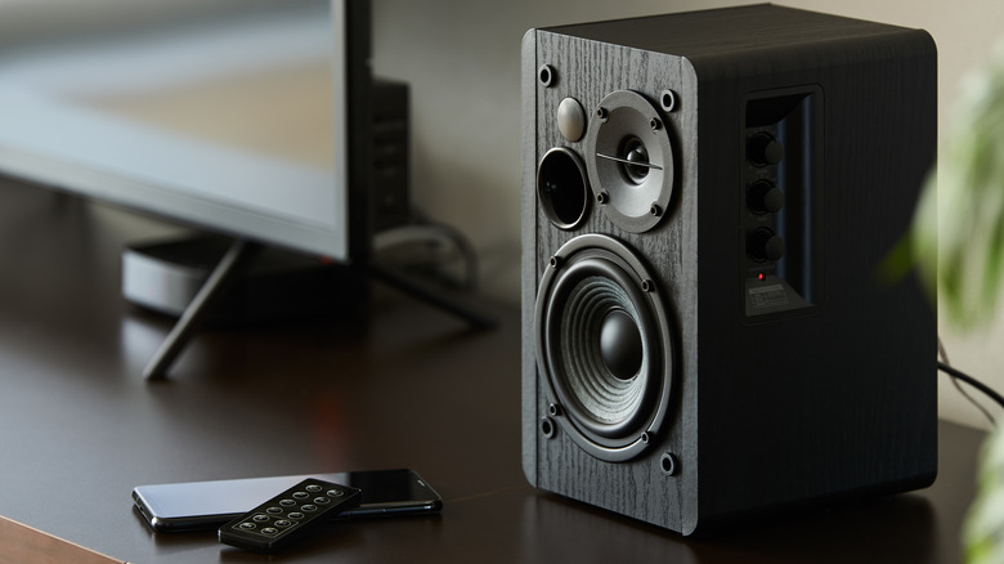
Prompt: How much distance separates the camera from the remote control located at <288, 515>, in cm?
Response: I'd estimate 107.5 cm.

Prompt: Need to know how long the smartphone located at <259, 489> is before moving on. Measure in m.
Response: close to 0.148 m

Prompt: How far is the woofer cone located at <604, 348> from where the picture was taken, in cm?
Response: Roughly 108.7 cm.

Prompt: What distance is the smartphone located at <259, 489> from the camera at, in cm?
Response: Roughly 112.1 cm from the viewpoint.

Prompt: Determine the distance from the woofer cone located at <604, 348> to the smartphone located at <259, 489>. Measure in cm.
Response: Around 18.9 cm, point to point.

